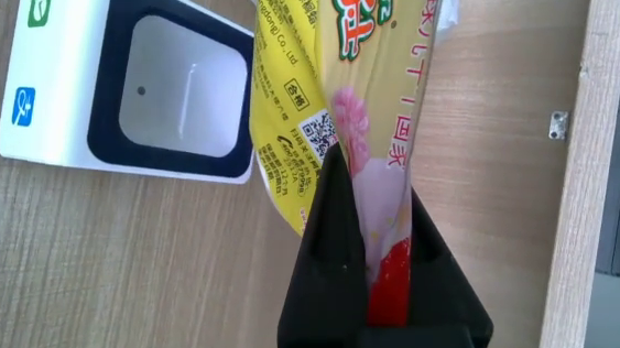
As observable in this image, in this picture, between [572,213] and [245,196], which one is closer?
[572,213]

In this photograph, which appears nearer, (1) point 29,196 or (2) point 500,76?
(1) point 29,196

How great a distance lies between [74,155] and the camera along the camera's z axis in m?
0.166

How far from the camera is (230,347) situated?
0.334 m

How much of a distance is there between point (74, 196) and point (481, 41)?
45.0cm

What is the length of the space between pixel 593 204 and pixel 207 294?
0.303 metres

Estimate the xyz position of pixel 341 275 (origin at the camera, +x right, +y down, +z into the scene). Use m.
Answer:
(0.007, 0.021, 0.074)

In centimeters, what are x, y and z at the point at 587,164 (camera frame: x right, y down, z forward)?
(19.7, -0.7, 24.3)

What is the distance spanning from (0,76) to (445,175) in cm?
41.9

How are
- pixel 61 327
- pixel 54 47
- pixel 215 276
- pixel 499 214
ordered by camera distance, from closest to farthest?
1. pixel 54 47
2. pixel 61 327
3. pixel 215 276
4. pixel 499 214

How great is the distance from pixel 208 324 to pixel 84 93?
0.222 m

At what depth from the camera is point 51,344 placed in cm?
21.6

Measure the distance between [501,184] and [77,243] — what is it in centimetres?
40.2

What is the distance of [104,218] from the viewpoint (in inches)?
9.04

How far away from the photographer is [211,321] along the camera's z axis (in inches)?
12.27

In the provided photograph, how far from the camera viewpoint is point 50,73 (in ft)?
0.536

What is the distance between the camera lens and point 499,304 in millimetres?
373

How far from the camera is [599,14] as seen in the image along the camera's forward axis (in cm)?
25.0

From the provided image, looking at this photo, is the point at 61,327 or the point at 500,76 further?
the point at 500,76

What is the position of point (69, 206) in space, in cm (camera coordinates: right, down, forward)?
(-14.0, 1.9, 21.3)

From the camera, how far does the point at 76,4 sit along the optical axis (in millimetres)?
158

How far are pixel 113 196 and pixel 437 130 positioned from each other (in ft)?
1.220

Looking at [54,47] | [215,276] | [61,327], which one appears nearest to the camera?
[54,47]
